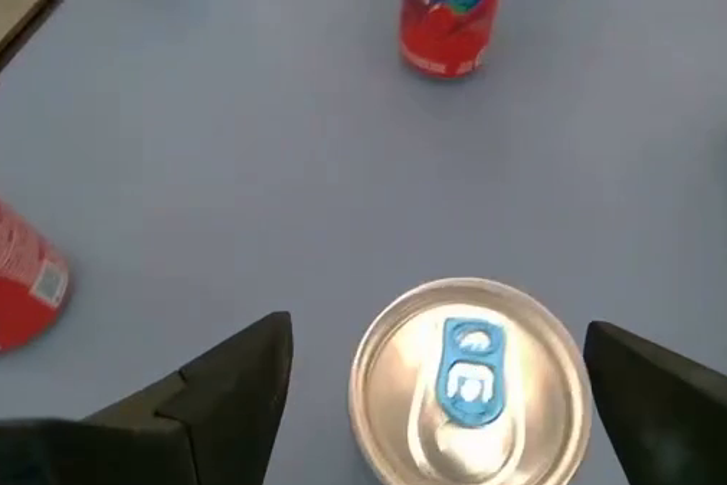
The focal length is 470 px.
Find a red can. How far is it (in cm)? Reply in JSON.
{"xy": [445, 26], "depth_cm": 30.2}
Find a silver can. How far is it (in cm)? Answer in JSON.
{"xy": [471, 393], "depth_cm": 9.9}
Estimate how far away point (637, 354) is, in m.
0.087
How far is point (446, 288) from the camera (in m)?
0.112
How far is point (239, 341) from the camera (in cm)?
8.6
